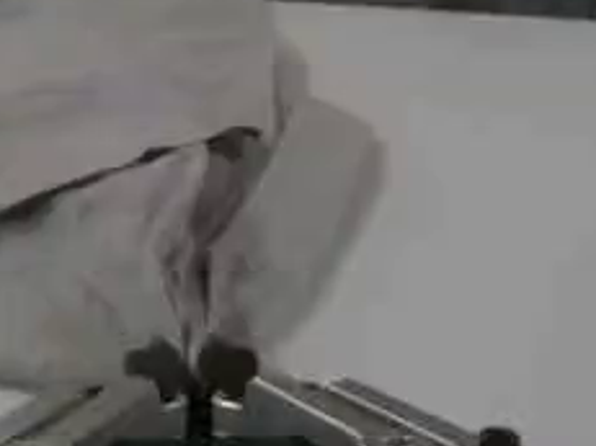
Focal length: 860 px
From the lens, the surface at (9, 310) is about 10 in away.
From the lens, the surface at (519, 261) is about 12 in away.
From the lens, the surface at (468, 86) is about 18 in away.
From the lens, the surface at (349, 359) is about 10 in away.
